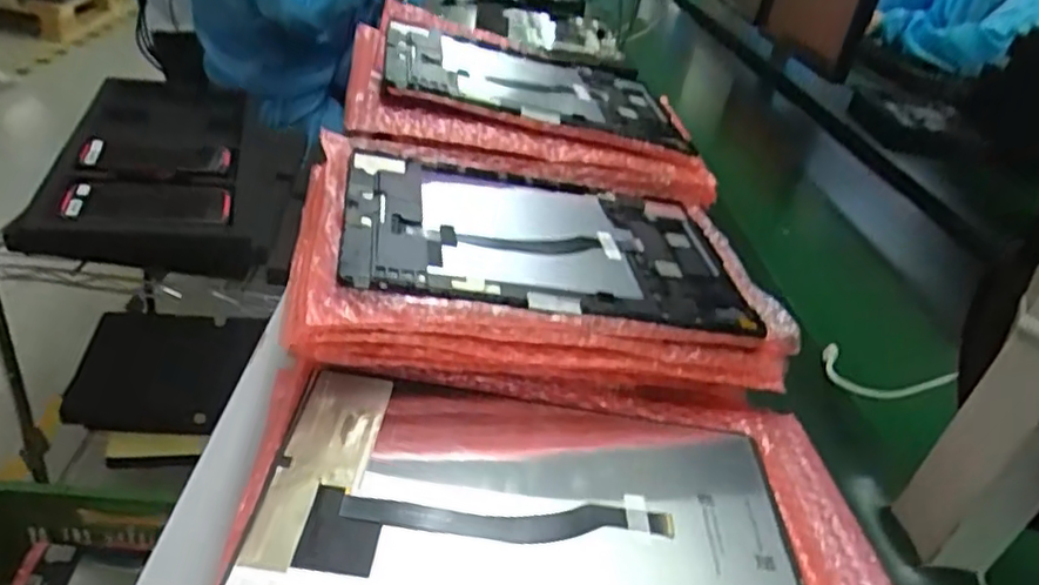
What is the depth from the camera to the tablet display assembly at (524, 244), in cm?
46.4
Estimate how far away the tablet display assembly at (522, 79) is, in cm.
62.0
